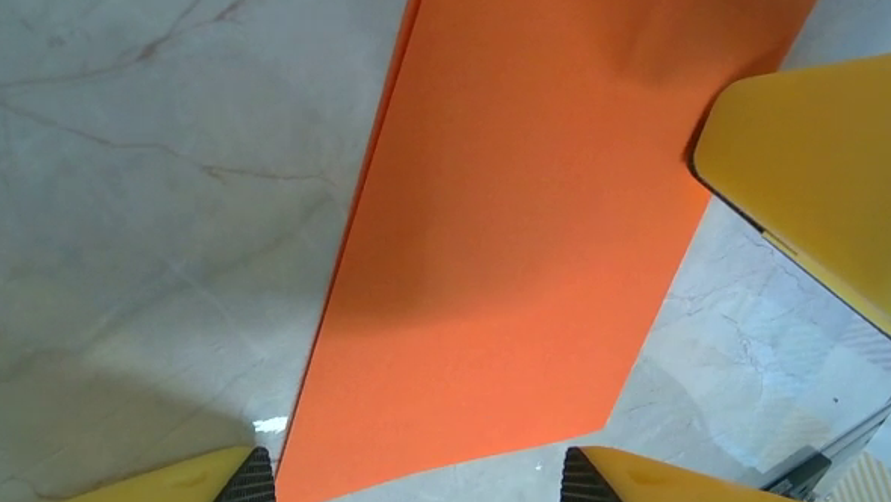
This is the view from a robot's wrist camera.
is the orange sheet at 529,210 on the gripper's right side
True or false?
true
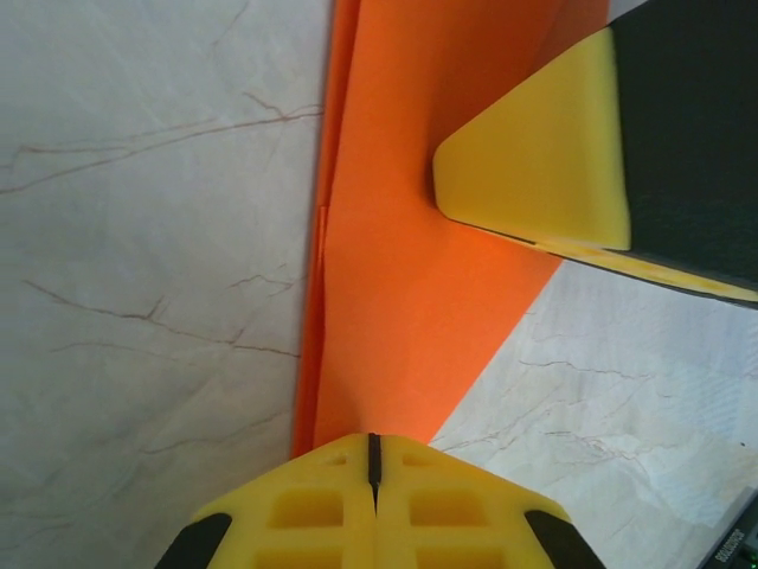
is the orange paper at 424,293 on the gripper's right side
True or false?
true
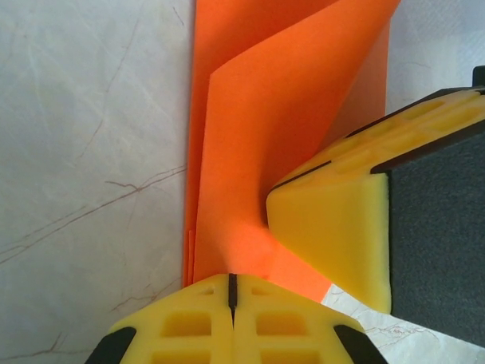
is the orange paper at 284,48 on the gripper's right side
True or false?
true
